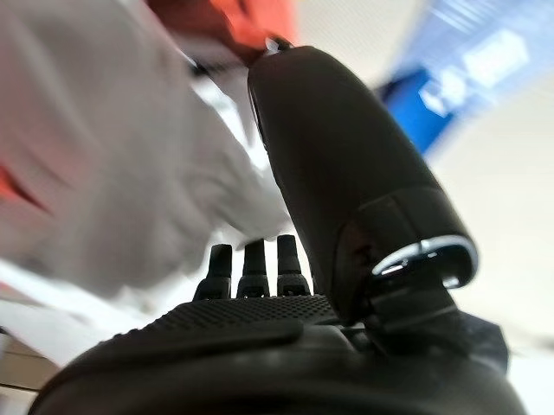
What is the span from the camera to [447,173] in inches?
8.46

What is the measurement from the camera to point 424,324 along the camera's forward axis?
0.05 meters

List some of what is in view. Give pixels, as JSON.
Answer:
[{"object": "white cloth", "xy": [131, 173]}]

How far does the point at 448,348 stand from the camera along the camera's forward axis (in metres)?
0.04

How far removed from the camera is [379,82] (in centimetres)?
17.4
